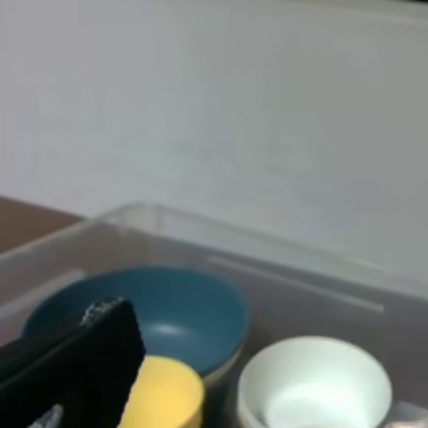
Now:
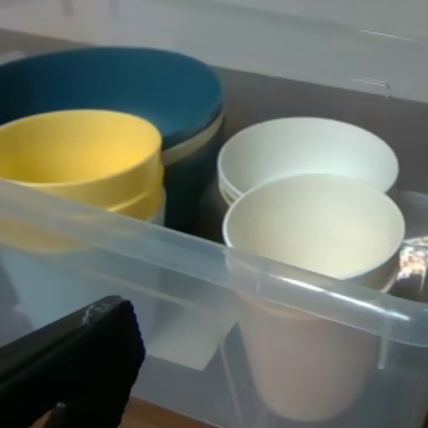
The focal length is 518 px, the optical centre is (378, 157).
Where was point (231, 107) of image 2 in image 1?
[248, 314]
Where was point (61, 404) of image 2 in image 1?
on the gripper
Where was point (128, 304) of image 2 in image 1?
on the gripper
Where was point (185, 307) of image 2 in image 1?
out of view
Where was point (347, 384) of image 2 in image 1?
out of view
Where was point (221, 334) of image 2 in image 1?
out of view
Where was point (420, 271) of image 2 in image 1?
out of view
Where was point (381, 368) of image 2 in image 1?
out of view
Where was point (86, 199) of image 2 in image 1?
out of view
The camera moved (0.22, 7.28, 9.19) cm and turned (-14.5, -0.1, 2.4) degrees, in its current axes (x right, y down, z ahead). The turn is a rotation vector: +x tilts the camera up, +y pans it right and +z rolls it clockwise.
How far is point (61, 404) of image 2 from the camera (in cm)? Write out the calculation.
Match in image 1: it moves with the camera, so can't triangulate
Depth by eye ≈ 7.7 cm
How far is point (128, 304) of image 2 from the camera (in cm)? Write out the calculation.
Match in image 1: it moves with the camera, so can't triangulate
Depth by eye ≈ 9.3 cm
